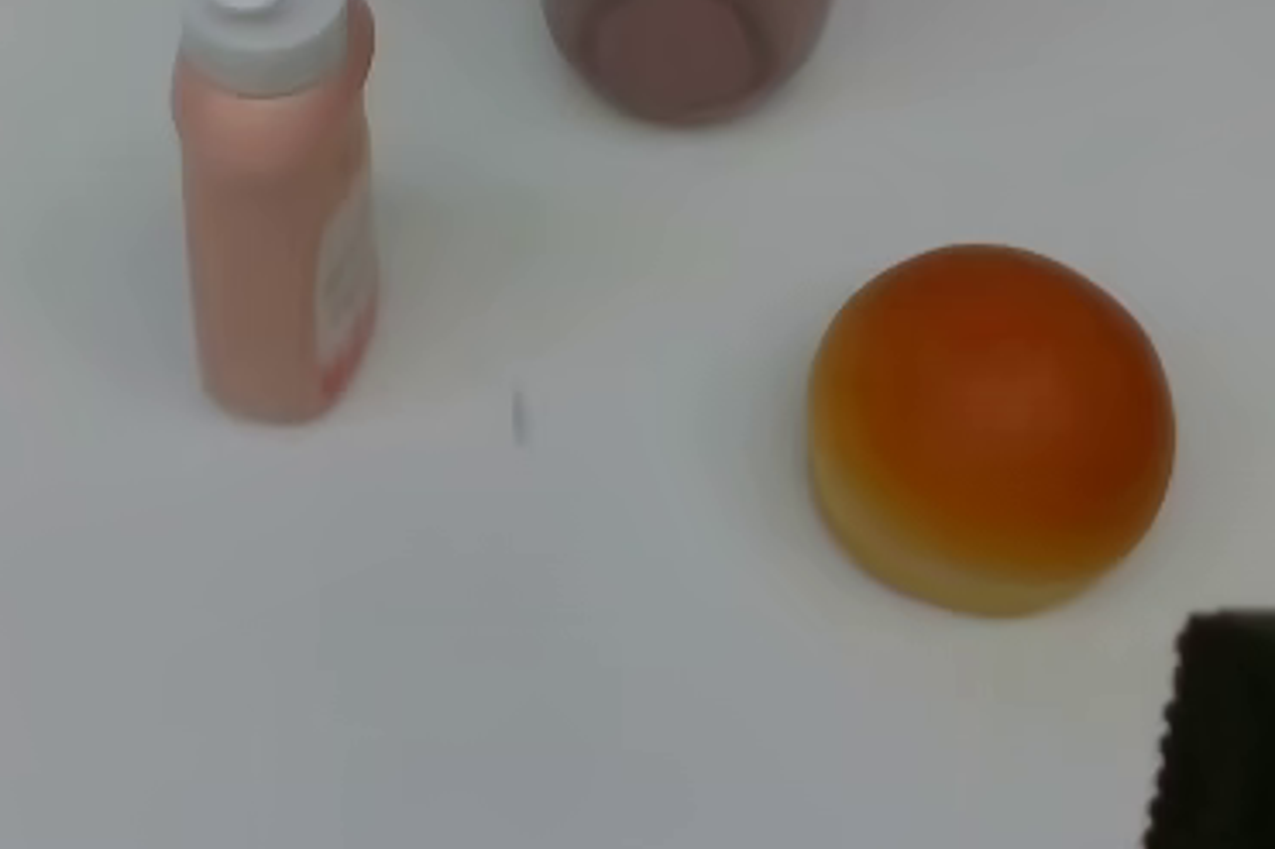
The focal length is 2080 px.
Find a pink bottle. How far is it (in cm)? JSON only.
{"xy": [273, 190], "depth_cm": 35.2}
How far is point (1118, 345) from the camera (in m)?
0.378
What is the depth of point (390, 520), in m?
0.406
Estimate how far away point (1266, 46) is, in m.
0.485
